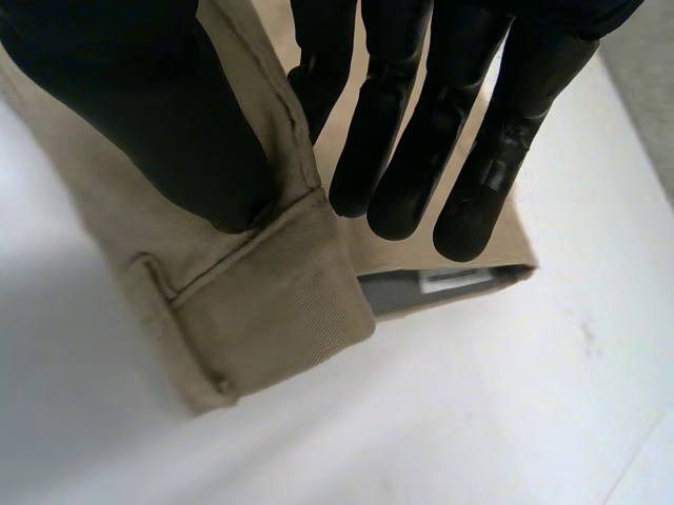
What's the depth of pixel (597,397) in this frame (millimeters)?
357
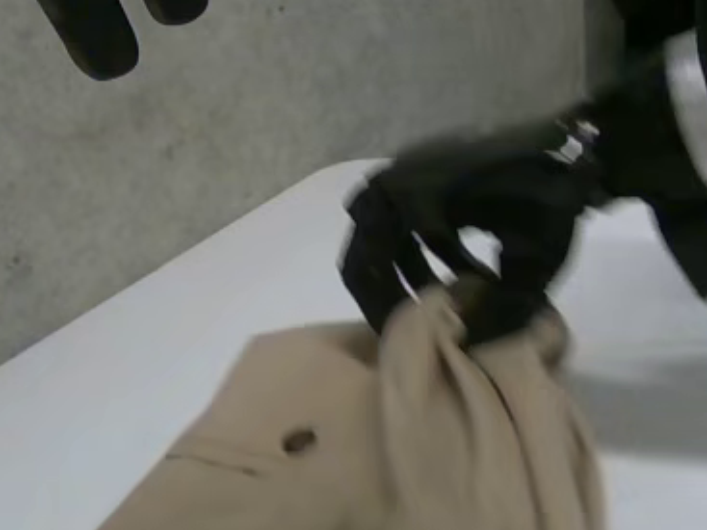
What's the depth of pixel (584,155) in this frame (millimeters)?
305
